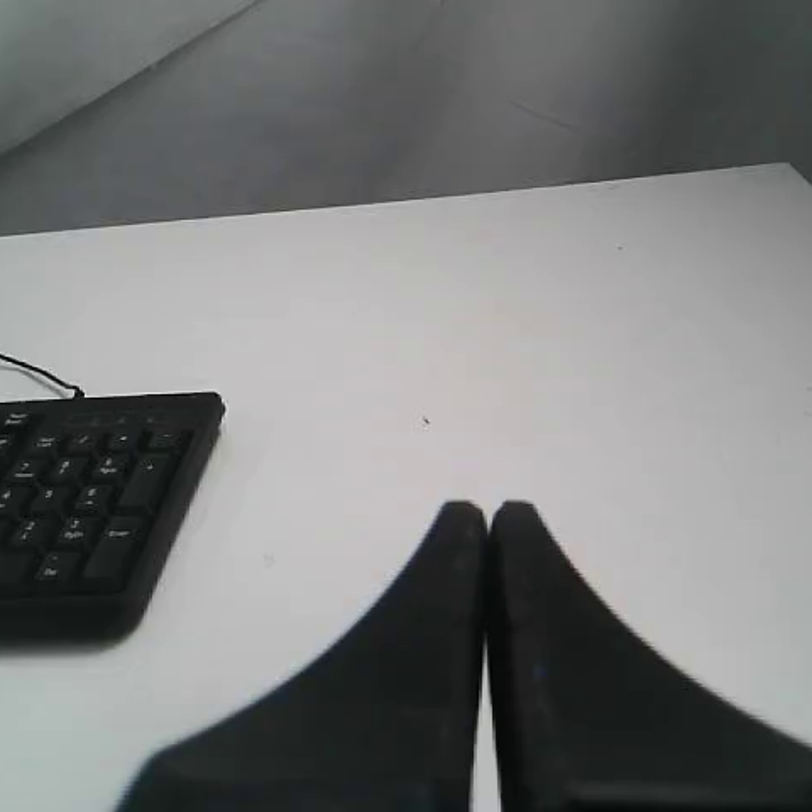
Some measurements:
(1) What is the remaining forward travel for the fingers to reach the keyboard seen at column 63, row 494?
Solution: Around 22.2 cm forward.
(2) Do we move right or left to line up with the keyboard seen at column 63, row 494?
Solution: Confirmed: left.
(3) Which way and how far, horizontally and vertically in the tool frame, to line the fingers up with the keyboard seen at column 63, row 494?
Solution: It's 17.7 cm left and 10.2 cm down in the gripper's frame.
